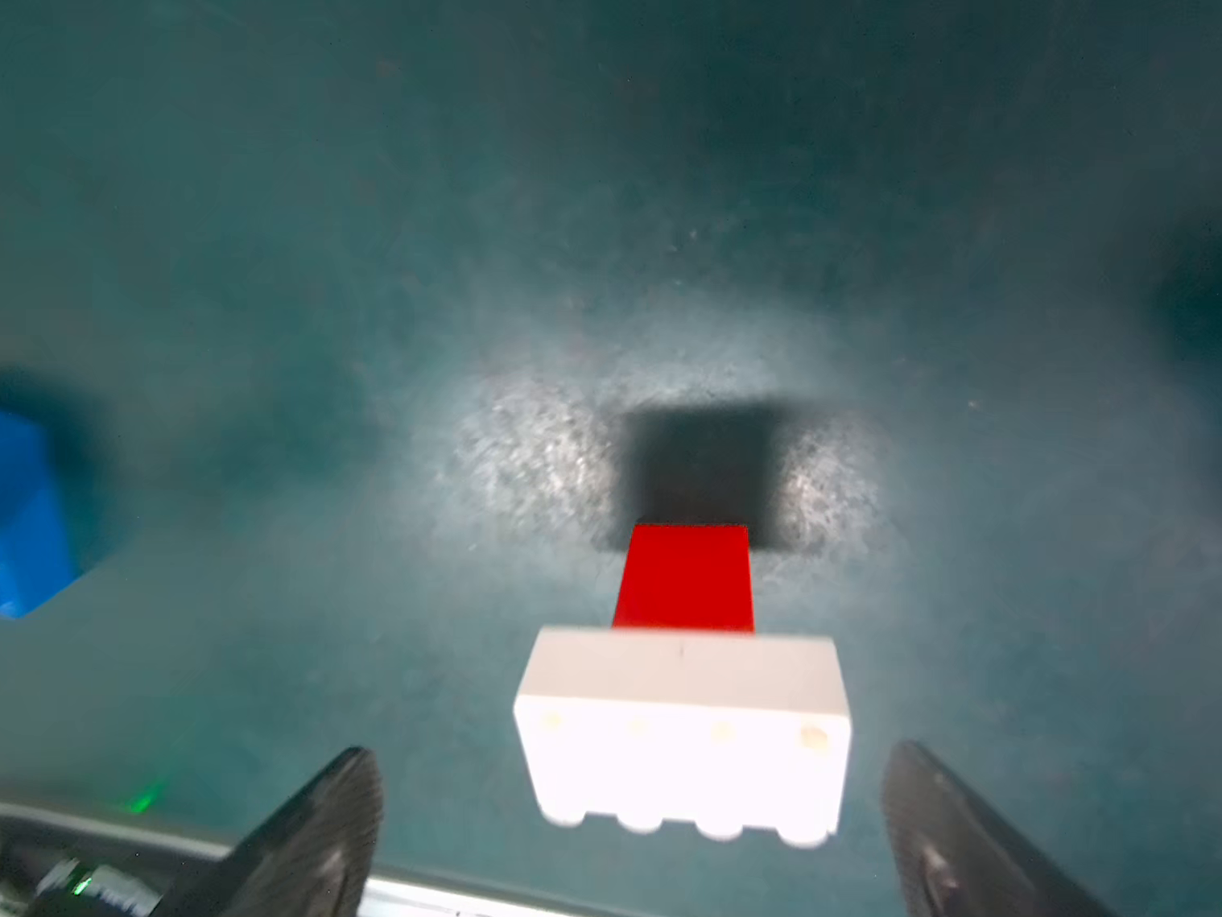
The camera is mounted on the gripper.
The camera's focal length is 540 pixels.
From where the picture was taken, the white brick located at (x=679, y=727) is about 0.106 m away.
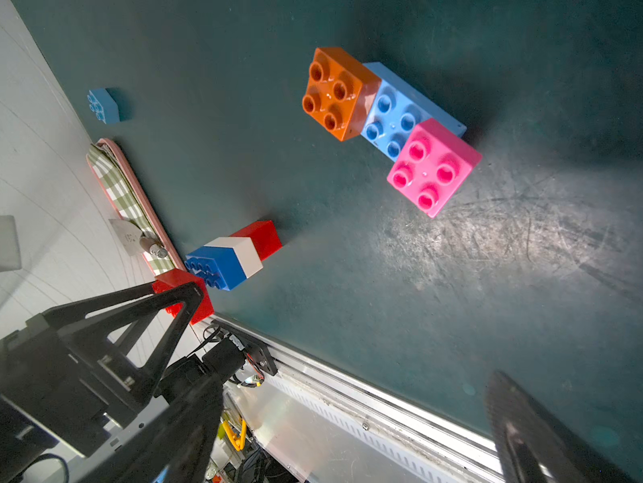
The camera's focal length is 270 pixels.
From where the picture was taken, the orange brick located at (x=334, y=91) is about 0.137 m away.
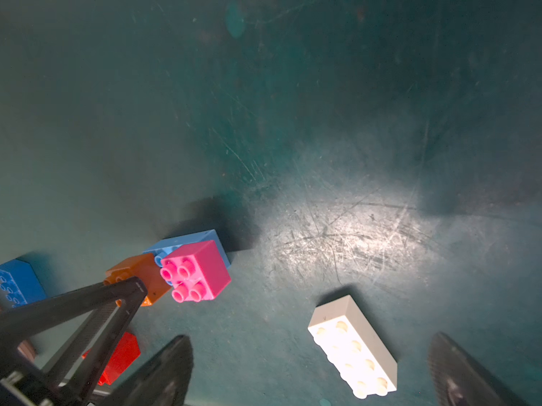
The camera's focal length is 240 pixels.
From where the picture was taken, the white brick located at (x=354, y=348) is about 0.161 m away.
